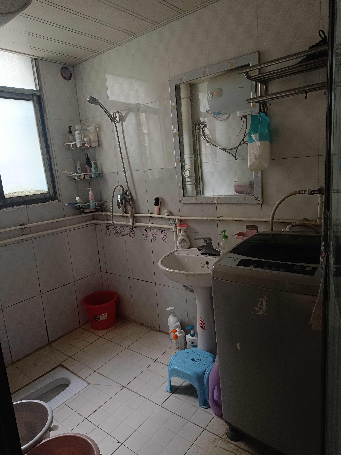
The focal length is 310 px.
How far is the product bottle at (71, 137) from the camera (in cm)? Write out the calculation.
Endpoints: (68, 126), (73, 148)
Physical size ≈ 18.2 cm
Apparent size = √((73 - 68)² + (148 - 126)²) = 23 px
Depth = focal length · physical size / apparent size = 310 · 18.2 / 23 = 245.3 cm
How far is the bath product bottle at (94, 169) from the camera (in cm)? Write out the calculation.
Endpoints: (92, 160), (95, 177)
Physical size ≈ 14.5 cm
Apparent size = √((95 - 92)² + (177 - 160)²) = 17 px
Depth = focal length · physical size / apparent size = 310 · 14.5 / 17 = 264.4 cm
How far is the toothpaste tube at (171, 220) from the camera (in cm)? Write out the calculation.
Endpoints: (167, 209), (172, 226)
Physical size ≈ 12.7 cm
Apparent size = √((172 - 167)² + (226 - 209)²) = 18 px
Depth = focal length · physical size / apparent size = 310 · 12.7 / 18 = 218.7 cm
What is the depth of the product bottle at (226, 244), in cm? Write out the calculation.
Endpoints: (224, 229), (221, 255)
Physical size ≈ 15.0 cm
Apparent size = √((224 - 221)² + (255 - 229)²) = 26 px
Depth = focal length · physical size / apparent size = 310 · 15.0 / 26 = 178.8 cm
